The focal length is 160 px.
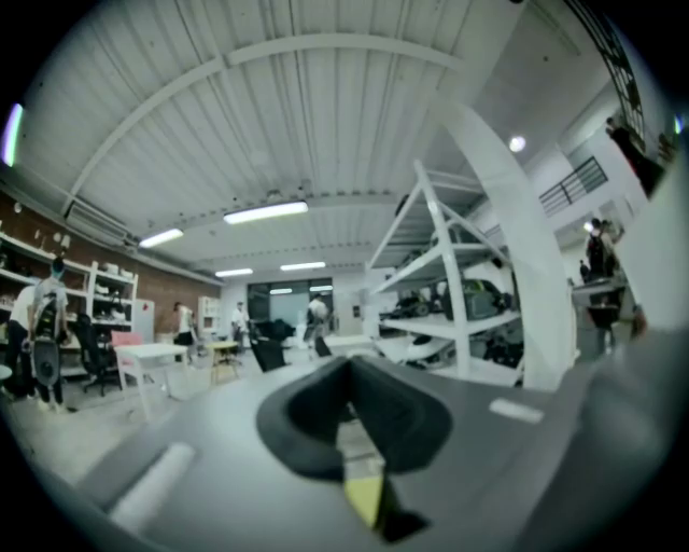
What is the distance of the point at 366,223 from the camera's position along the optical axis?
10.683 feet

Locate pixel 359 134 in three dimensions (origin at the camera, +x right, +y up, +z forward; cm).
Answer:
(13.7, 150.5, 136.8)

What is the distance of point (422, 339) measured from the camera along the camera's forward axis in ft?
4.21

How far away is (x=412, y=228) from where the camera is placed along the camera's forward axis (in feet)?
4.52

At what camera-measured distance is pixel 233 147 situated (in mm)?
1246

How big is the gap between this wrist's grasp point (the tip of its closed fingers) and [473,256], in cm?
121.2

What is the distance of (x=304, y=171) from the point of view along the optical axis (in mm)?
1807

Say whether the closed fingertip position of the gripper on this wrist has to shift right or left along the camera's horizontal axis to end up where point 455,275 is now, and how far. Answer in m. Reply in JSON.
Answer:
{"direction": "right", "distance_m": 0.499}

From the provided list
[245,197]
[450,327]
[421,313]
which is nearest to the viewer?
[450,327]

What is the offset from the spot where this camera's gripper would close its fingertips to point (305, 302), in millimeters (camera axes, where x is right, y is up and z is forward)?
(-1306, -749, 4906)

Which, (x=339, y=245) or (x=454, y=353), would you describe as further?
(x=339, y=245)

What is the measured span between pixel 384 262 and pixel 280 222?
2.06 meters

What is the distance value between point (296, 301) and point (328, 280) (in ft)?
4.04

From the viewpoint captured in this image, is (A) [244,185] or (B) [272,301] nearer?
(A) [244,185]

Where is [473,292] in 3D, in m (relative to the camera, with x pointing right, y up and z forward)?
(0.731, -0.089, 0.787)

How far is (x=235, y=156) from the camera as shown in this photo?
4.489 feet

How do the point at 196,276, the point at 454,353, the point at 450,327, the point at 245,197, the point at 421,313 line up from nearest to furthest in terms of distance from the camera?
the point at 450,327
the point at 454,353
the point at 421,313
the point at 245,197
the point at 196,276

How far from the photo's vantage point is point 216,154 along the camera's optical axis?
125.7 cm

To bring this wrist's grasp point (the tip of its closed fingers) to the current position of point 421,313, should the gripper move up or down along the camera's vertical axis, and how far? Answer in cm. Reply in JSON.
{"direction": "down", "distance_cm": 35.3}

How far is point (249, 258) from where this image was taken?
409.9 cm

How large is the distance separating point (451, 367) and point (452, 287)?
0.84 m

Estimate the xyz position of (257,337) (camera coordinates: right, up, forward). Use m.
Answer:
(-0.700, -0.483, 1.147)

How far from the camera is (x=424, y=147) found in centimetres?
149.3

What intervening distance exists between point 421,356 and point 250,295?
5164mm

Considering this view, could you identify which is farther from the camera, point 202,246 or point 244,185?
point 202,246

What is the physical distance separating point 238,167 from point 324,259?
321.3cm

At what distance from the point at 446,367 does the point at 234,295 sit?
569.9 cm
